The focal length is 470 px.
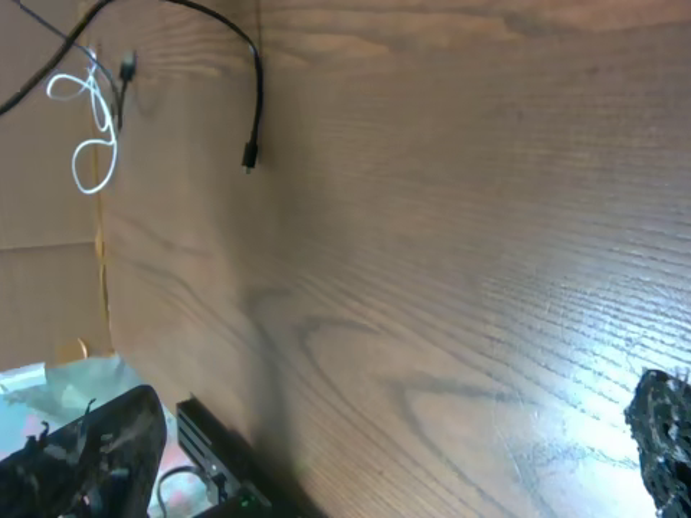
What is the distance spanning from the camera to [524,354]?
0.780 feet

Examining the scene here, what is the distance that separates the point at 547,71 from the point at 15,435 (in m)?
0.99

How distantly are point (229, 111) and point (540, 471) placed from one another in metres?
0.38

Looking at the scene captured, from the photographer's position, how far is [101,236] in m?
0.84

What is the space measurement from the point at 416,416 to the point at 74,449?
25.7 cm

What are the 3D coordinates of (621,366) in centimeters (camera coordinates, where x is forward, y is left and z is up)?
(20.0, -12.4, -4.8)

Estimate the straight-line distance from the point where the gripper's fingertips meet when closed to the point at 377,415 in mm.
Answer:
254

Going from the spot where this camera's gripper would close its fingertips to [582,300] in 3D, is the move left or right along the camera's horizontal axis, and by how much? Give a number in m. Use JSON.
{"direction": "right", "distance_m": 0.103}

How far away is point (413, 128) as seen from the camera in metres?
0.28

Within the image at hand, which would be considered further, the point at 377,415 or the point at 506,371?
the point at 377,415

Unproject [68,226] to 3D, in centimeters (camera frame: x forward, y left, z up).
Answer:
(80.7, 45.5, 5.4)

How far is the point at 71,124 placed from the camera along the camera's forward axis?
77.7 cm

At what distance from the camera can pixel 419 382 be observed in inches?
11.79

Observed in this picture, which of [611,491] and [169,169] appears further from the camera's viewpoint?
[169,169]

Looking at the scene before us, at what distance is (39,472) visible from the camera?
6.9 centimetres

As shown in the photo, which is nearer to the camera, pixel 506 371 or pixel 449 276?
pixel 506 371

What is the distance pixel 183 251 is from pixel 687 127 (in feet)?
1.69

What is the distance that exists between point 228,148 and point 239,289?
0.448ft

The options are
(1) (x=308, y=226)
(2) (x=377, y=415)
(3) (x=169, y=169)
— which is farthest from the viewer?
(3) (x=169, y=169)

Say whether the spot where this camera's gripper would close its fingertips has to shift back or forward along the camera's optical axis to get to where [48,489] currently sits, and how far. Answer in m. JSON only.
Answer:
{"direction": "back", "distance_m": 0.025}

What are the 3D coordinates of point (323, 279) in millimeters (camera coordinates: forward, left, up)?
(364, 16, -16)

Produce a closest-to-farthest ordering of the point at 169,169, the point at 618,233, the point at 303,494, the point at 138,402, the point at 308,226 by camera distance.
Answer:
the point at 138,402 < the point at 618,233 < the point at 308,226 < the point at 303,494 < the point at 169,169

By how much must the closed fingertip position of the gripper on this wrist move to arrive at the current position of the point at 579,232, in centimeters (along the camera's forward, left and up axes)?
(11.3, -10.0, 4.7)

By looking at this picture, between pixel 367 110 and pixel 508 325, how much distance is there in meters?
0.16

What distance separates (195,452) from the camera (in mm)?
565

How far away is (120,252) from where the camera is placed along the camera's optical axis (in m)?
0.77

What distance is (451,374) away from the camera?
278mm
